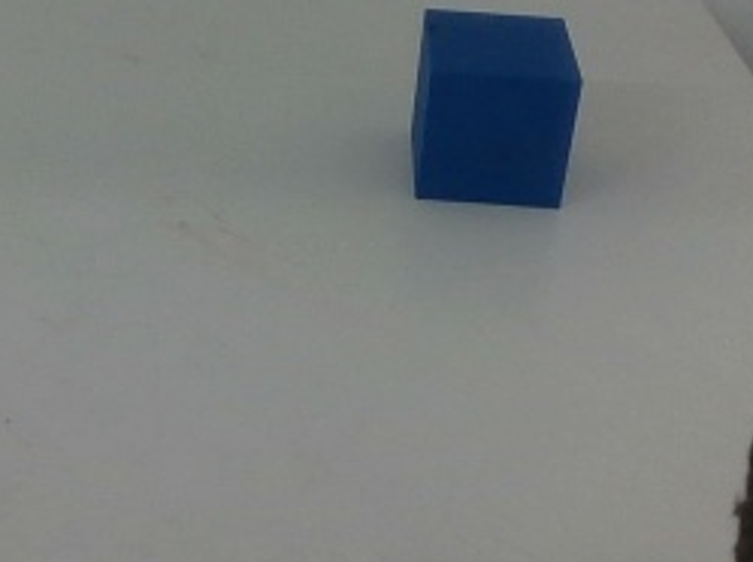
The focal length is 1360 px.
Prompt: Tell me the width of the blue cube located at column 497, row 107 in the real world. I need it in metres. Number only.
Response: 0.052

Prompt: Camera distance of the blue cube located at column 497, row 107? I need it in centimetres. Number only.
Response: 45.1

